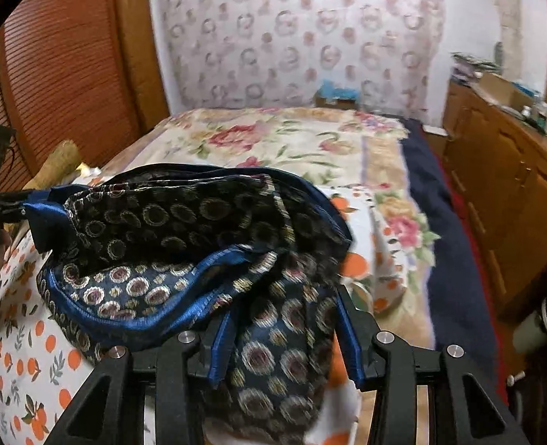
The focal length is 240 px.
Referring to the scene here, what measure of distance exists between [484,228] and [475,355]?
38.10 inches

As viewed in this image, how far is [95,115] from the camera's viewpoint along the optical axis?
86.2 cm

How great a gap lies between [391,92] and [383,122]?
22.42 inches

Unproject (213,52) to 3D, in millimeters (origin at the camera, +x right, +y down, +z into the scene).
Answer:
(-513, -1408, 1646)

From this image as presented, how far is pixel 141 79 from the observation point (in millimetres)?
1082

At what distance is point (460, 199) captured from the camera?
1256 mm

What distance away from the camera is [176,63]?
5.745 ft

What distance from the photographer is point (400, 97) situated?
151.9 cm

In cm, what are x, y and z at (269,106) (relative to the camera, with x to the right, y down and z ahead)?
(-4.1, -95.5, 188.7)

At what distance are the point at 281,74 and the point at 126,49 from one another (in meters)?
1.183

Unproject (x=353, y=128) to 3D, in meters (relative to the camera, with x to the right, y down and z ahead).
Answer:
(0.396, -0.475, 1.139)

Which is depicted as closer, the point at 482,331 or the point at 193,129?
the point at 482,331

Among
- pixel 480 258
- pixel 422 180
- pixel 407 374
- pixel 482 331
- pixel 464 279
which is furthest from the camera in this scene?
pixel 480 258

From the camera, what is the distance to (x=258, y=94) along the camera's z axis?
1841 mm

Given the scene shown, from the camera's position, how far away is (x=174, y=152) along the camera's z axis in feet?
3.449

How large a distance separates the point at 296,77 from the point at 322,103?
0.297 m

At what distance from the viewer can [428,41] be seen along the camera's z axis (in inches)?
44.58

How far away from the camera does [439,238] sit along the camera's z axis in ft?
1.899

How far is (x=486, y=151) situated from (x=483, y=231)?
0.444 metres

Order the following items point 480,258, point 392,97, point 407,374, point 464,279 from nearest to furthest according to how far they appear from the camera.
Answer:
point 407,374 < point 464,279 < point 480,258 < point 392,97

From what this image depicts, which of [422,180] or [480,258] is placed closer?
[422,180]

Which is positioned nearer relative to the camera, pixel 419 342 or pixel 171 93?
pixel 419 342

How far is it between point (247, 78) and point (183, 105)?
0.700 metres
